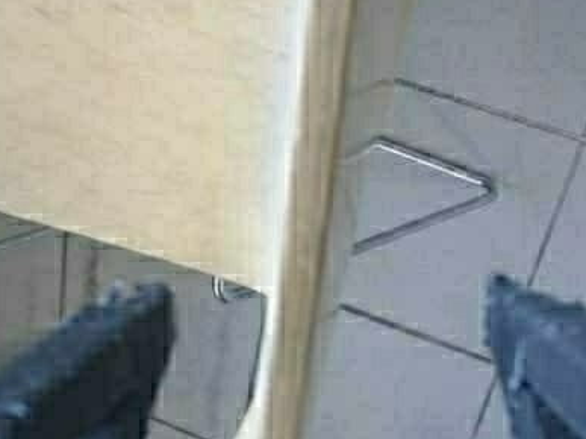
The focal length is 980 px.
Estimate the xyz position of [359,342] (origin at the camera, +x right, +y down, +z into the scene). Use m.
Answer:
(0.078, 0.144, 1.141)

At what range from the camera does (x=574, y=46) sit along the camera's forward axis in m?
0.917

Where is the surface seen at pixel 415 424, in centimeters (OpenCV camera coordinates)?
(14.7, 24.7, 116.6)

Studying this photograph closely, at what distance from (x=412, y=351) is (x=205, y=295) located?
0.260 m

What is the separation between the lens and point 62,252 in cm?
122.3

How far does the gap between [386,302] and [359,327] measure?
0.051 m

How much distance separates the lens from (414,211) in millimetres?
1047

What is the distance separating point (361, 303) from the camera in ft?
3.667

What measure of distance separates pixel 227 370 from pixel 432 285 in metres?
0.298

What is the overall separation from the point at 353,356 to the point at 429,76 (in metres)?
0.357

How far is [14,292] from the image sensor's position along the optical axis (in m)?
1.280

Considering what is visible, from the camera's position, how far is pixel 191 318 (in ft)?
3.962

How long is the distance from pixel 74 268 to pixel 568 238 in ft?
1.970

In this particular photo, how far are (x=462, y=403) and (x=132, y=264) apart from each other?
16.97 inches

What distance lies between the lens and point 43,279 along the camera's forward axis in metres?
1.253

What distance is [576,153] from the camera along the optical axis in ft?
3.151

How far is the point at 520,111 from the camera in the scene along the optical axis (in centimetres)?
96.2

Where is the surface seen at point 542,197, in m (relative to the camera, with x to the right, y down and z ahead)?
(0.255, -0.023, 0.991)
